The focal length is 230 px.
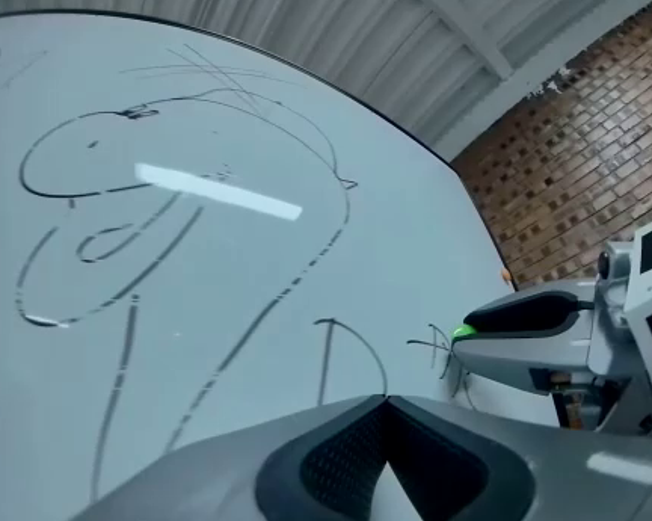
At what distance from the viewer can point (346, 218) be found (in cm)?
19.8

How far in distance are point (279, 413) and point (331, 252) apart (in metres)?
0.110

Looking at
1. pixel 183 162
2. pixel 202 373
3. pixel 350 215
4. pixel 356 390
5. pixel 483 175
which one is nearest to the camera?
pixel 202 373

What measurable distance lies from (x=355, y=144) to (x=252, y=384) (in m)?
0.293

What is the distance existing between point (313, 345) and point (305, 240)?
0.238ft

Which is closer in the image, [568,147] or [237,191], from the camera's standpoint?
[237,191]

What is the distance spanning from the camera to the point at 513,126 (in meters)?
0.932

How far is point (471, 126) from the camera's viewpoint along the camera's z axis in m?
1.202

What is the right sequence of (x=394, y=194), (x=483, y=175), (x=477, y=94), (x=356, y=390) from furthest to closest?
(x=477, y=94) → (x=483, y=175) → (x=394, y=194) → (x=356, y=390)

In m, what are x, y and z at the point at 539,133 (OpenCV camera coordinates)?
(1.059, -0.718, 0.794)

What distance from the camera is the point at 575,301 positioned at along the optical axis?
92 mm

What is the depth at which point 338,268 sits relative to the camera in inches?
6.51

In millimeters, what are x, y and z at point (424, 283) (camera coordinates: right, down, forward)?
(96, 21, 207)

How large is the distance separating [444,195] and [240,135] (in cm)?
34.2

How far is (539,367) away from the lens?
8.1 centimetres

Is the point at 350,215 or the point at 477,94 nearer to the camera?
the point at 350,215

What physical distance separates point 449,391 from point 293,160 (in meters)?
0.242

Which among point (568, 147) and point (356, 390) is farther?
point (568, 147)

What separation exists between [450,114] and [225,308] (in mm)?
2010

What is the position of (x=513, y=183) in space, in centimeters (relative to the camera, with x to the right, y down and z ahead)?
(95.5, -44.0, 92.0)

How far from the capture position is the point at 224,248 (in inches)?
5.23

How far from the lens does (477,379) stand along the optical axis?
0.172 metres

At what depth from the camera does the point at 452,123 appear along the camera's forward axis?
4.633 feet
